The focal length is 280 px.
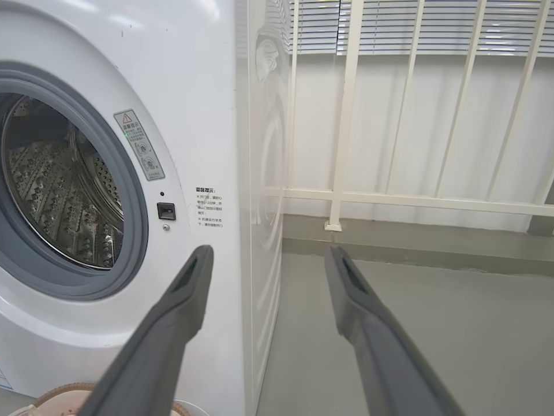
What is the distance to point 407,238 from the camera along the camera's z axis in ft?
4.167

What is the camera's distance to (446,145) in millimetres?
1281

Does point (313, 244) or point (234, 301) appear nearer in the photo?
point (234, 301)

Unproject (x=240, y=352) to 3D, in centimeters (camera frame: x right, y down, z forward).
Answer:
(-5.5, 21.1, 39.6)

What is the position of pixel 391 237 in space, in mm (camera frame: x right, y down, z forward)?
(499, 131, 1278)

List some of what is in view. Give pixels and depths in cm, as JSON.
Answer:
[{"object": "white railing", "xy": [418, 201], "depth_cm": 127.4}]

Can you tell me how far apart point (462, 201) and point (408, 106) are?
18.17 inches

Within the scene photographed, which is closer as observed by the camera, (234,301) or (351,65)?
(234,301)

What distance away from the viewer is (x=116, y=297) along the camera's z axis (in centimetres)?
41.9

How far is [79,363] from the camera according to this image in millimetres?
460

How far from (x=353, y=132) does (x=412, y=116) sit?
0.814 feet

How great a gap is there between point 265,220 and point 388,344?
1.447 feet

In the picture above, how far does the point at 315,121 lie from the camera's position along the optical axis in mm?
1337

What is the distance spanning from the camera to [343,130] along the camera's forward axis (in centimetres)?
120.0

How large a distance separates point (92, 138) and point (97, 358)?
1.222 ft

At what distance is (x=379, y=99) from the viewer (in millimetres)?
1283

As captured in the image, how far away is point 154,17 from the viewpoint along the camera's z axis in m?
0.270

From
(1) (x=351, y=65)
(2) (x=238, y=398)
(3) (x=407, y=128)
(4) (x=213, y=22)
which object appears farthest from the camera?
(3) (x=407, y=128)
